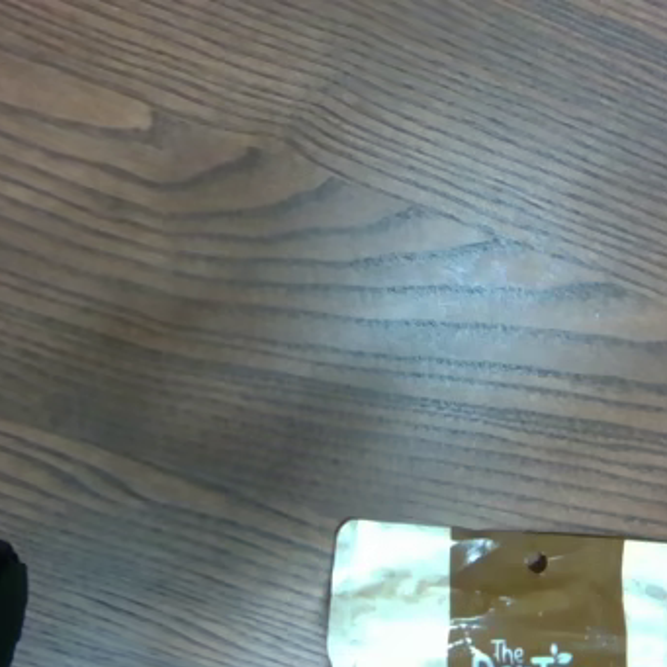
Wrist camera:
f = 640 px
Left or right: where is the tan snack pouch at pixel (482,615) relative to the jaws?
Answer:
right
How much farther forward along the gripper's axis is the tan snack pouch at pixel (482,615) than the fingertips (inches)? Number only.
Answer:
4.4
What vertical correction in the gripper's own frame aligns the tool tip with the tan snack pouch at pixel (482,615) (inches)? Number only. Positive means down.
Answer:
5.2
